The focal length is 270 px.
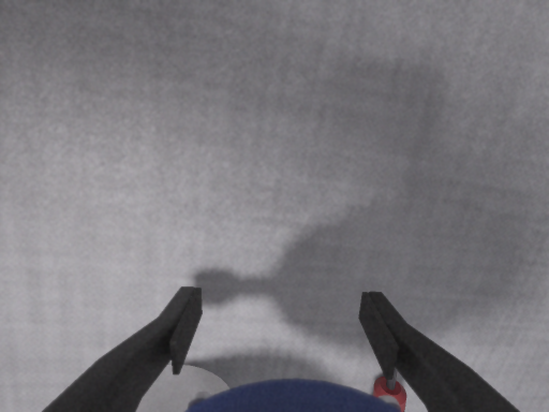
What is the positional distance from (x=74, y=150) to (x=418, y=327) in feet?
0.594

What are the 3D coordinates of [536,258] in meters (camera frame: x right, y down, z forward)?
(0.141, 0.028, 0.143)

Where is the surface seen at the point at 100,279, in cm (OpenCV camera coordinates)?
(-7.4, 3.1, 11.2)

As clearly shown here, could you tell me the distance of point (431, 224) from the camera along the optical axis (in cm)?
12.8

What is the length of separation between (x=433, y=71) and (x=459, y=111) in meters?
0.021

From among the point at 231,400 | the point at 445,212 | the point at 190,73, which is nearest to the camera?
the point at 231,400

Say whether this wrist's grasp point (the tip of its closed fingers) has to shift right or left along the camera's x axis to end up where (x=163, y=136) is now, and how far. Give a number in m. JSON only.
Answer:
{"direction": "left", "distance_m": 0.045}

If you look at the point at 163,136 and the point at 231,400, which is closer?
the point at 231,400

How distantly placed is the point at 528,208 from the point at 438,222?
1.93 inches

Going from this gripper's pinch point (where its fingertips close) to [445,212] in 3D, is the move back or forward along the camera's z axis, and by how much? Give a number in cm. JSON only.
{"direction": "forward", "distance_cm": 1.8}

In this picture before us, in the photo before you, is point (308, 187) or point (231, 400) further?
point (308, 187)

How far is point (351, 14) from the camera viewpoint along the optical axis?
0.098 meters

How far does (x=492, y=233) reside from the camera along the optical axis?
0.134 metres

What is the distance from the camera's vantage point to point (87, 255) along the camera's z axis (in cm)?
10.9

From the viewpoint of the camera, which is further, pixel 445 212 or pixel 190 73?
pixel 445 212

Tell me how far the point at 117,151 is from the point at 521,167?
0.178 m

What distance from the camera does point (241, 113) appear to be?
0.334ft

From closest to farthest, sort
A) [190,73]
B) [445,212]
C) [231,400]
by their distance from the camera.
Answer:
[231,400], [190,73], [445,212]

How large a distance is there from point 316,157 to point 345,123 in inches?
0.69

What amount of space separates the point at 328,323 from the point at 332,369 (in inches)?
1.21

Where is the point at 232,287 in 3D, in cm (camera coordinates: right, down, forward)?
(-1.9, 3.7, 12.2)

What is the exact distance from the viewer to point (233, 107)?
0.331 feet

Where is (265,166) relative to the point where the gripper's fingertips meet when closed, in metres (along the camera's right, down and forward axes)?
(-0.007, -0.056, -0.001)

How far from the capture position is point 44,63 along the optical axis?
8.9 cm

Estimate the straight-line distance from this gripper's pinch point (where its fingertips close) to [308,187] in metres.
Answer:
0.049

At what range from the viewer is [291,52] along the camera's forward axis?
0.098 meters

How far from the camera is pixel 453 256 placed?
0.442ft
